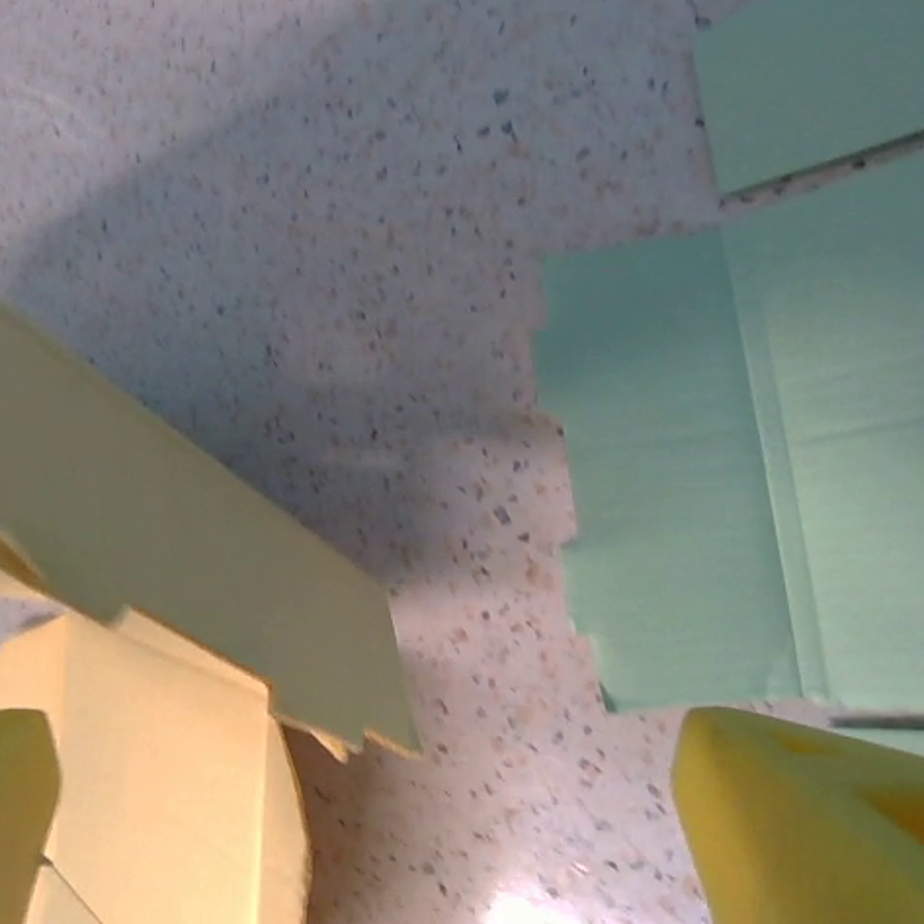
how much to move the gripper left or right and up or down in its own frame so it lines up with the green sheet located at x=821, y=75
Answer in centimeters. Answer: Right by 9.0 cm and up by 7.5 cm
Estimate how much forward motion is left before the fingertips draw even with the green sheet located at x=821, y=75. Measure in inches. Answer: 3.9 in
